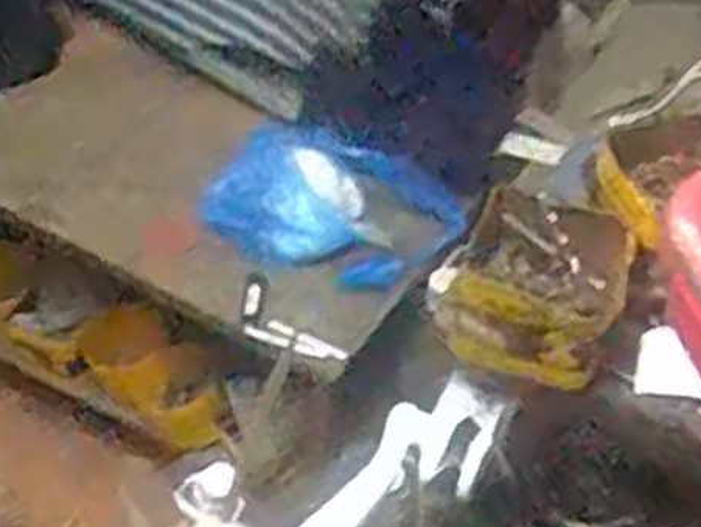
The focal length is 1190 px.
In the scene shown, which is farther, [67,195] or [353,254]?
[67,195]

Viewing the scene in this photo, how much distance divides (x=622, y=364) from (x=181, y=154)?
83.0cm

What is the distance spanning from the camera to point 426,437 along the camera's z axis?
1017mm

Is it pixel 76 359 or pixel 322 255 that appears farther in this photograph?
pixel 76 359

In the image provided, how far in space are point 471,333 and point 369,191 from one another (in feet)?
1.717

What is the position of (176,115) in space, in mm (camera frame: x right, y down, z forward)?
(-229, -194, 1604)

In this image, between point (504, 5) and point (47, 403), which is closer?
point (504, 5)

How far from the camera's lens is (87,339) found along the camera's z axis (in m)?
1.656

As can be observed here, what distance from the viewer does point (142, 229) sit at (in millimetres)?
1599

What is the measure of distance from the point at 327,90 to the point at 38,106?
39.8 centimetres

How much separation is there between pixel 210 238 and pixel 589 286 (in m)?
0.669

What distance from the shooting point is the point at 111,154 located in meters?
1.618

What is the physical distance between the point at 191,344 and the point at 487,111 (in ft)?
1.623

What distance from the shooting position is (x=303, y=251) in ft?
4.790

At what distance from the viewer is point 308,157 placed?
1.426m

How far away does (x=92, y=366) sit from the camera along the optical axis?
1.656 m

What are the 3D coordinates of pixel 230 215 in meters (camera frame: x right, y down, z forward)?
(-0.147, -0.058, 1.480)

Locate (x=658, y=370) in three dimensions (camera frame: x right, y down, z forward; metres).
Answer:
(0.244, 0.085, 0.927)

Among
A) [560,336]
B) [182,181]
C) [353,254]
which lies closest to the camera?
[560,336]

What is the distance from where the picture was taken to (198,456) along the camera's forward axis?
5.159ft

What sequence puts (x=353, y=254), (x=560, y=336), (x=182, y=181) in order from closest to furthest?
(x=560, y=336) → (x=353, y=254) → (x=182, y=181)

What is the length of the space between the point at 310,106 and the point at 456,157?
0.204 metres

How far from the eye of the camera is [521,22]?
1.559m
